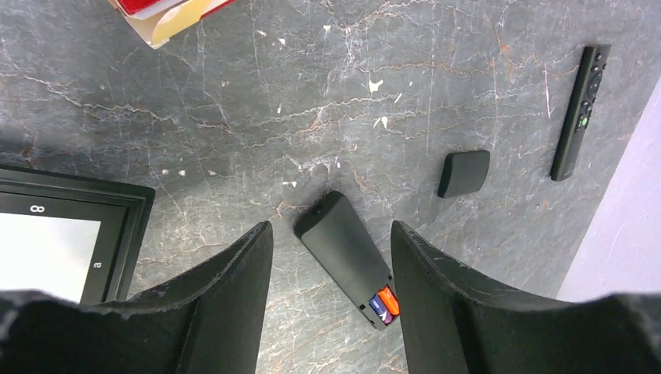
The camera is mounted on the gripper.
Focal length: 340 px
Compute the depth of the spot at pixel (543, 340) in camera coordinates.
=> 4.6 centimetres.
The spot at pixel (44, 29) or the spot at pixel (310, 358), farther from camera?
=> The spot at pixel (310, 358).
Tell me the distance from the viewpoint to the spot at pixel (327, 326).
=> 25.6 centimetres.
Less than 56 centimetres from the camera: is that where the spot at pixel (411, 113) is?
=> Yes.
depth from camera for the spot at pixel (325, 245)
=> 20.6 centimetres.
